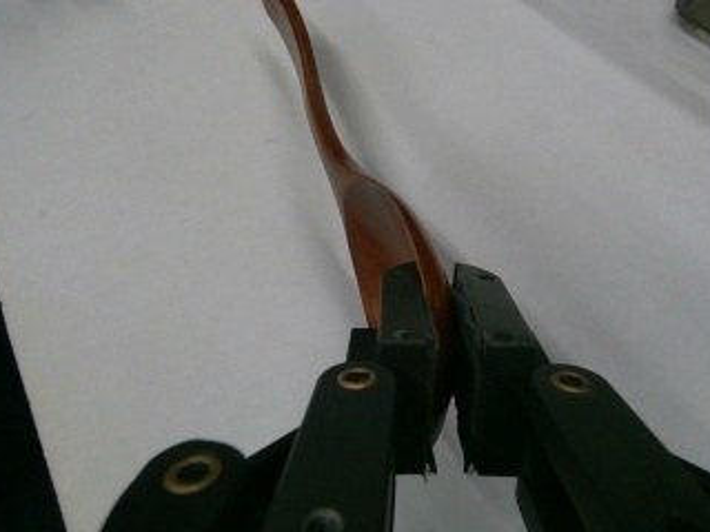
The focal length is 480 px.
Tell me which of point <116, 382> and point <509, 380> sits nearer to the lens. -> Point <509, 380>.
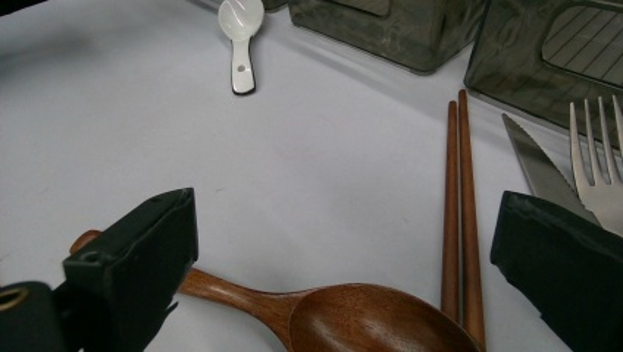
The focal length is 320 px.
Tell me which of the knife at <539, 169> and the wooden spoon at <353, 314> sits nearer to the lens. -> The wooden spoon.
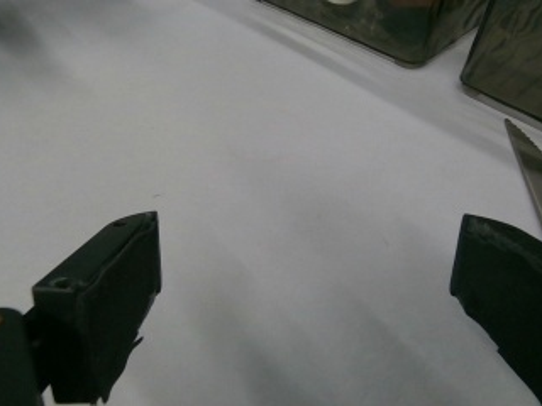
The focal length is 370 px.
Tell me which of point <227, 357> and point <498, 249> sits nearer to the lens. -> Point <498, 249>.
